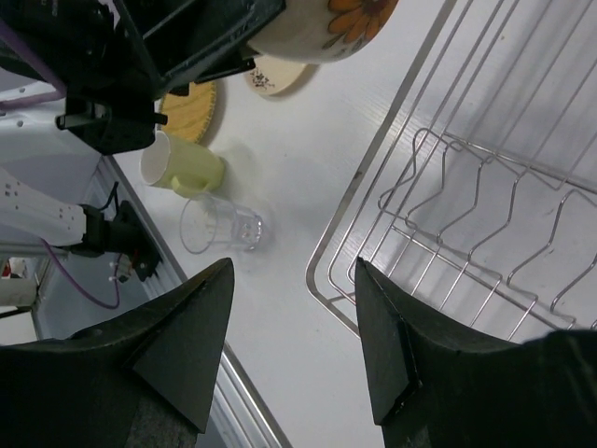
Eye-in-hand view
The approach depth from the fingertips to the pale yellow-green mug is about 12.6 inches.
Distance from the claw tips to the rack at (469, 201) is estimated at 11.0 inches.
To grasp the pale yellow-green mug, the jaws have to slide left.
